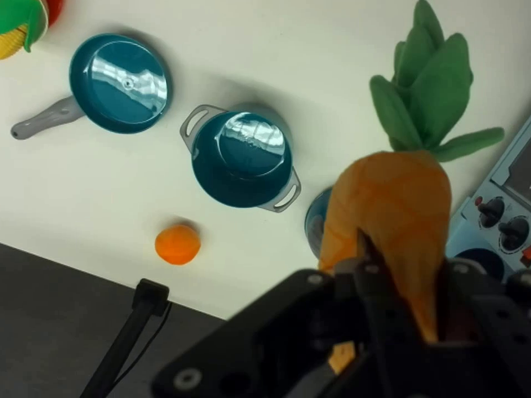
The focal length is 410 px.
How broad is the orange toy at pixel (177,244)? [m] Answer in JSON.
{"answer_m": 0.061}
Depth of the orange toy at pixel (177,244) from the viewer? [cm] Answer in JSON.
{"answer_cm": 54.4}
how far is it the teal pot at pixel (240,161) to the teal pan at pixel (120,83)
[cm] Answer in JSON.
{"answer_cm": 16.8}
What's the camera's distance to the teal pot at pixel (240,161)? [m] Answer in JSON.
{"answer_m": 0.529}
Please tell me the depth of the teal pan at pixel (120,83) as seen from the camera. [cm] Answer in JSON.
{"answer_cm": 48.6}
